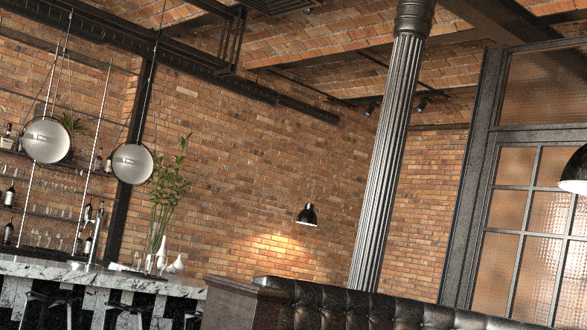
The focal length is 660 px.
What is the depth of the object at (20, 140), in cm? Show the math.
Edge pixels: (20, 129), (20, 152)
True size ~ 23.9 cm
Apparent size = 152 - 129 = 23 px
Distance from the camera = focal length * true size / apparent size = 660 * 23.9 / 23 = 685.8 cm
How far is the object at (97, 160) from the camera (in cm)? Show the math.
Edge pixels: (100, 148), (99, 171)
True size ~ 24.9 cm
Apparent size = sqrt((100 - 99)**2 + (171 - 148)**2) = 23 px
Distance from the camera = focal length * true size / apparent size = 660 * 24.9 / 23 = 714.5 cm
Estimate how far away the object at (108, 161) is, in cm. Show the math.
Edge pixels: (110, 152), (110, 173)
True size ~ 24.2 cm
Apparent size = 173 - 152 = 21 px
Distance from the camera = focal length * true size / apparent size = 660 * 24.2 / 21 = 760.6 cm
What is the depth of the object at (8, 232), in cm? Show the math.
Edge pixels: (11, 215), (7, 244)
True size ~ 30.3 cm
Apparent size = sqrt((11 - 7)**2 + (244 - 215)**2) = 29 px
Distance from the camera = focal length * true size / apparent size = 660 * 30.3 / 29 = 689.6 cm
